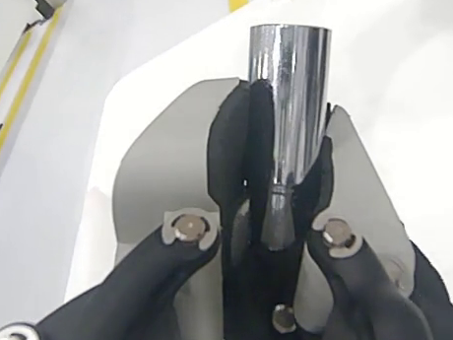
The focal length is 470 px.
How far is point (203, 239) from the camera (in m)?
0.085
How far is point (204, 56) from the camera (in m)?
0.700
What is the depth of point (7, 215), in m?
2.086
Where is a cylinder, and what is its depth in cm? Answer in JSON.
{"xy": [287, 57], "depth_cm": 10.7}
